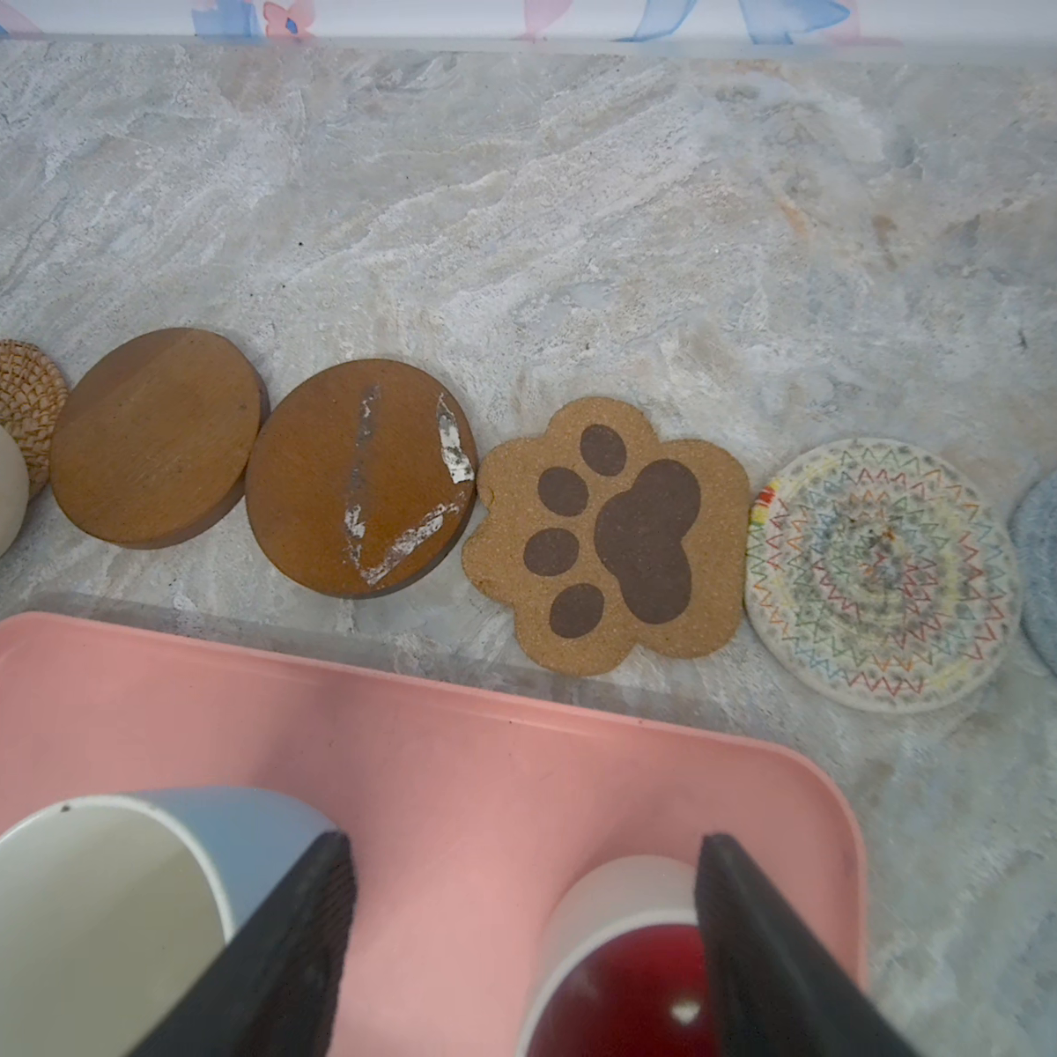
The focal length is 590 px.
In this photo, with respect to the paw-print coaster near (606, 548), does the rattan coaster near (1, 376) appear left or right? Answer: left
Is the paw-print coaster near (606, 548) too wide for the jaws at an opening of 5 cm? Answer: yep
For the rattan coaster near (1, 376) to reach the paw-print coaster near (606, 548), which vertical direction in the image does it need to move? Answer: down
